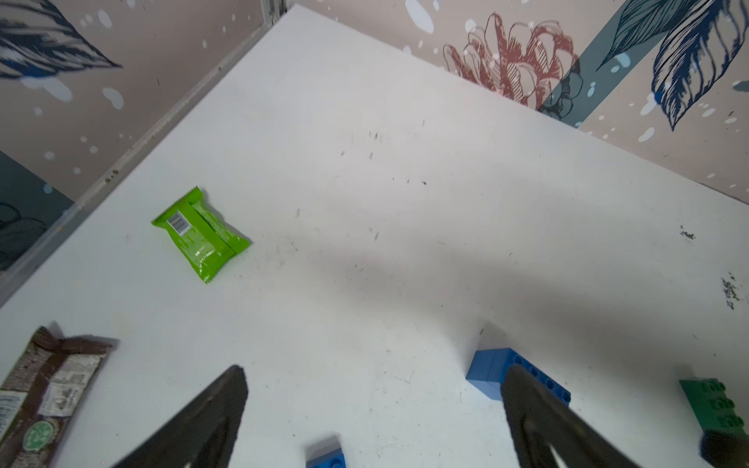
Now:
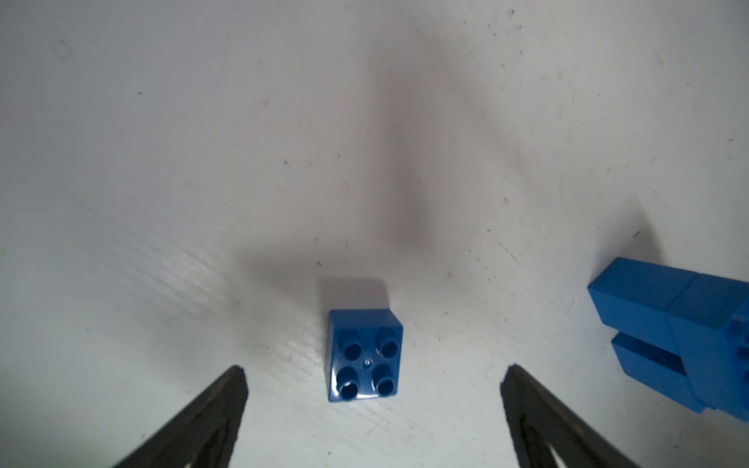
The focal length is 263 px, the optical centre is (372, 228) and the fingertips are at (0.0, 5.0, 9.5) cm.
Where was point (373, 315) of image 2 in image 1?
[331, 454]
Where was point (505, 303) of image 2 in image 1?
[414, 413]
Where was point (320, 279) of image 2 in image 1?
[296, 445]
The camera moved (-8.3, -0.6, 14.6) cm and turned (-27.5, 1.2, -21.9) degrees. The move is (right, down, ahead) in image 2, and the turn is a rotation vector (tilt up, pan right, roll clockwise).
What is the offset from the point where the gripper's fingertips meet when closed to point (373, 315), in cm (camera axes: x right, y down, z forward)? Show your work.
Match in image 1: (331, 454)
Lens distortion: small
With the camera's turn undone = (331, 454) rotated by (27.5, -1.2, 21.9) degrees = (291, 268)
Disparity in x = 291 - 373 = -82 px
Pixels from centre = 291 - 372 = -81 px
Depth = (focal length * move right - pixels from centre * move ahead) / disparity = (263 * (-8.3) - (-81) * 14.6) / (-82) = (-2182.9 - (-1182.6)) / (-82) = -1000.3 / (-82) = 12.2 cm
Right of the camera ~ 0.0 cm
Down from the camera ~ 3.8 cm
From the fingertips = (right, down, depth) - fingertips = (0.0, 3.8, 12.2) - (0.0, 5.0, 9.5) = (0.0, -1.2, 2.7) cm
If I closed now, would that point be between the fingertips? no
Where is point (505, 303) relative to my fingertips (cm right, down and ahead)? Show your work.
Match in image 1: (414, 413)
Lens distortion: small
With the camera's turn undone = (414, 413) rotated by (27.5, -1.2, 21.9) degrees = (364, 266)
Disparity in x = 364 - 505 = -141 px
Pixels from centre = 364 - 372 = -8 px
Depth = (focal length * move right - pixels from centre * move ahead) / disparity = (263 * (-8.3) - (-8) * 14.6) / (-141) = (-2182.9 - (-116.8)) / (-141) = -2066.1 / (-141) = 14.7 cm
Right of the camera ~ 7.5 cm
Down from the camera ~ 3.9 cm
From the fingertips = (right, down, depth) - fingertips = (7.5, 3.9, 14.7) - (0.0, 5.0, 9.5) = (7.5, -1.1, 5.2) cm
If I closed now, would that point be between the fingertips? no
